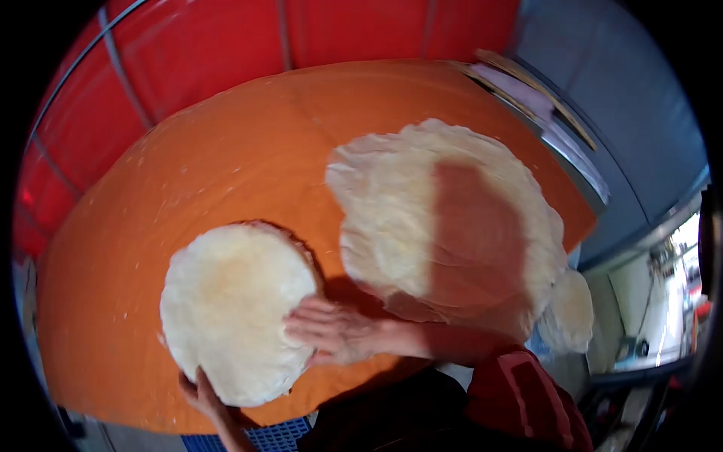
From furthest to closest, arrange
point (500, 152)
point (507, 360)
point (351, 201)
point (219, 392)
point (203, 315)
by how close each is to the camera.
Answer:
1. point (500, 152)
2. point (351, 201)
3. point (203, 315)
4. point (219, 392)
5. point (507, 360)

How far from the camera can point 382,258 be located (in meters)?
0.470

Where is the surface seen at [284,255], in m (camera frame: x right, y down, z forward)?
(-0.153, 0.023, 0.421)

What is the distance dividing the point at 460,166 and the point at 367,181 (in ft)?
0.923

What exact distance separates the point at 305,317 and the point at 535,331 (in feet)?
3.668

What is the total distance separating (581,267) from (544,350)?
210.0 centimetres

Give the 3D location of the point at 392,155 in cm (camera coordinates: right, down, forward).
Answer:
(7.4, -24.2, 60.3)

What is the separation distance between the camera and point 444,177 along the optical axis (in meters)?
0.575

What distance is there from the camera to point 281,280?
401mm

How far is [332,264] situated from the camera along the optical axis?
0.455 meters

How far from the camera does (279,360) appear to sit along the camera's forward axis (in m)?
0.335

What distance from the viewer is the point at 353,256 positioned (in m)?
0.468

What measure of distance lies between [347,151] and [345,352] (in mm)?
510

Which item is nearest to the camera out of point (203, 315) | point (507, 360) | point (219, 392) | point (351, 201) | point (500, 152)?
point (507, 360)

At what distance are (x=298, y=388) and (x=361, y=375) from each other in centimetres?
12.0

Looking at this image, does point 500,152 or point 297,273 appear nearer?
point 297,273

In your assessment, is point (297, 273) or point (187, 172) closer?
point (297, 273)

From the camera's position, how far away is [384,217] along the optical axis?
1.681ft

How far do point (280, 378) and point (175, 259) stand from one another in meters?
0.362

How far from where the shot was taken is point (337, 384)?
1.167ft

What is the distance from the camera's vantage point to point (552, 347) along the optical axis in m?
0.744

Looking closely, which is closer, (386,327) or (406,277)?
(386,327)

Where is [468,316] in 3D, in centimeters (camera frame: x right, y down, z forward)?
(20.8, 14.8, 41.9)
